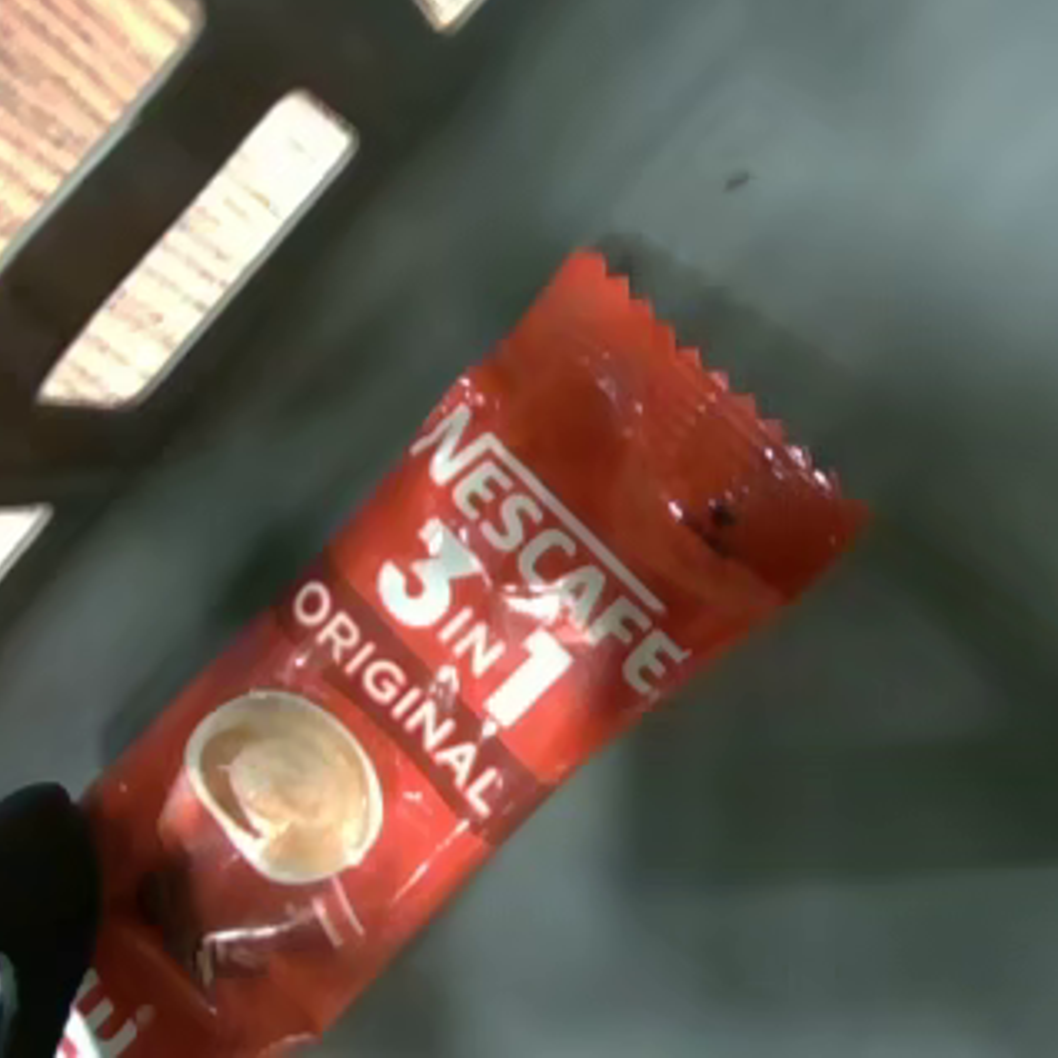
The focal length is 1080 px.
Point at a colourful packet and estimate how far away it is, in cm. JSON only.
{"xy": [600, 520], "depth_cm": 8.7}
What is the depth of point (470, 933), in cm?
10.3
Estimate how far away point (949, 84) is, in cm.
9.4
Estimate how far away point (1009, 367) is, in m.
0.098
